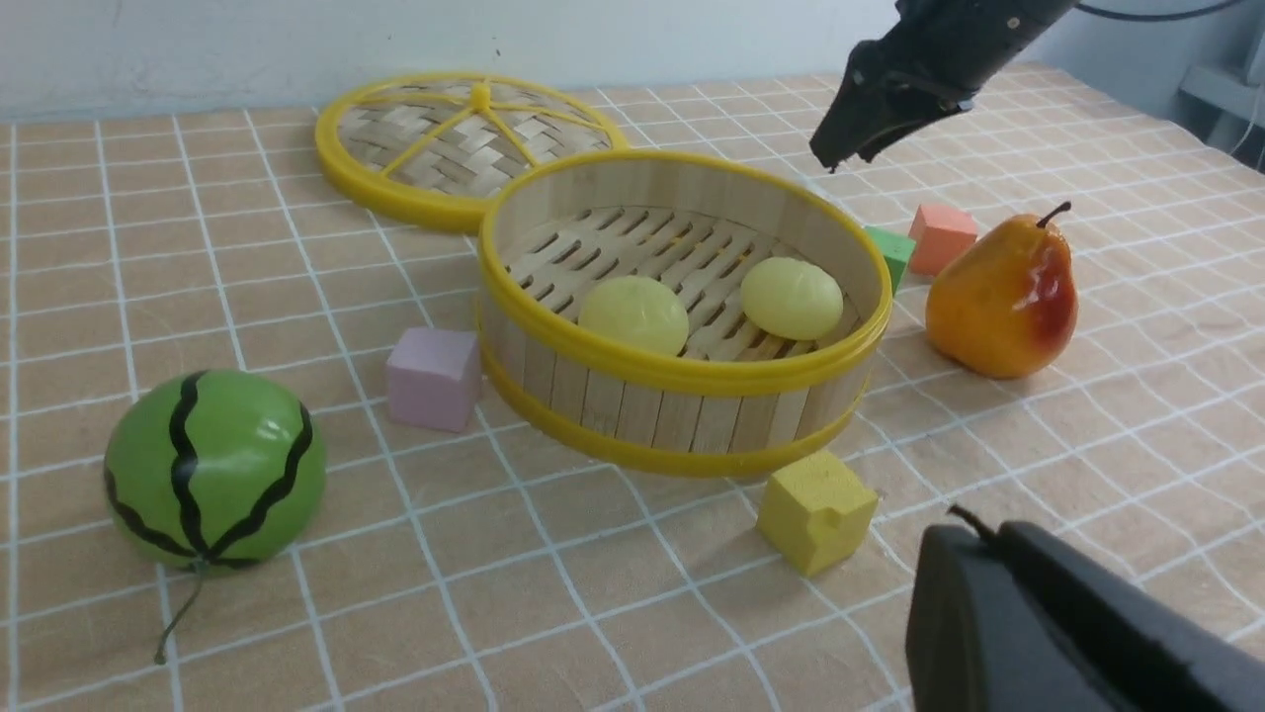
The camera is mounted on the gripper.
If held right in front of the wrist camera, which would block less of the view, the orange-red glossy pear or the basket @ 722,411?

the orange-red glossy pear

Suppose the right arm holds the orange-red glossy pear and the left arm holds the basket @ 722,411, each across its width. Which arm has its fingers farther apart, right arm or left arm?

left arm

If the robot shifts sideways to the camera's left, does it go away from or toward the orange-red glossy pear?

away from

